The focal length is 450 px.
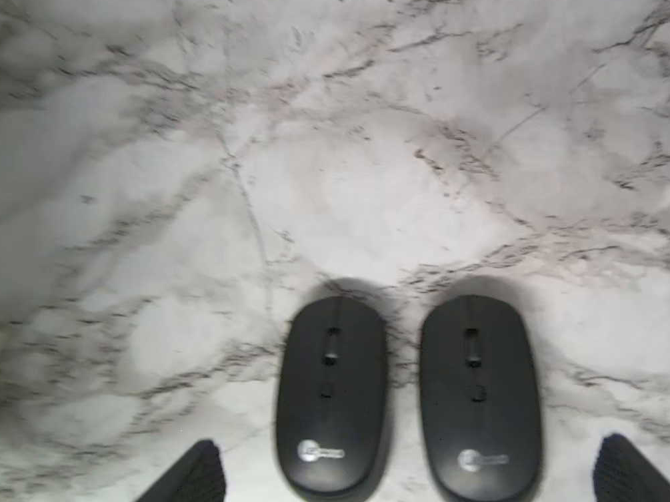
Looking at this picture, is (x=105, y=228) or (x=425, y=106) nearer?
(x=425, y=106)

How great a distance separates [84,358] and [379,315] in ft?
0.579

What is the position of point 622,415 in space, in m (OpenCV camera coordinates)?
(0.141, 0.076, 0.206)

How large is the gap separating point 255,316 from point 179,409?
0.064 m

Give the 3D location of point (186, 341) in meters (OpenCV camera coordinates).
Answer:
(-0.081, 0.046, 0.271)

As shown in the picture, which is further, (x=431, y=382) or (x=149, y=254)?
(x=149, y=254)

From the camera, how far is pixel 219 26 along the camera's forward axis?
275 mm

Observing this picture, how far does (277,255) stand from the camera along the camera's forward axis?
0.259 m

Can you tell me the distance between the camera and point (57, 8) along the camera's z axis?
0.307 m

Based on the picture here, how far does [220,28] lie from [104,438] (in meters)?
0.231

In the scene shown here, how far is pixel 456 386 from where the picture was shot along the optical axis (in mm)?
207

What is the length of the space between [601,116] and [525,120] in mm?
39

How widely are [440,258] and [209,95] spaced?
163 mm

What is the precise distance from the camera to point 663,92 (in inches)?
8.08

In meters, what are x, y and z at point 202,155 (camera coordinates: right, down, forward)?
(-0.075, -0.053, 0.274)

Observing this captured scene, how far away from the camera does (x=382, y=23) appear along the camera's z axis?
24.8 cm

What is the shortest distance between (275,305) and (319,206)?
0.056 metres

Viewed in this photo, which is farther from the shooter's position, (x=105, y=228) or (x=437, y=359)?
(x=105, y=228)

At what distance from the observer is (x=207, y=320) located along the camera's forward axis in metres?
0.268

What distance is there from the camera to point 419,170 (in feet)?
0.782

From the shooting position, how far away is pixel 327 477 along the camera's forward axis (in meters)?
0.216
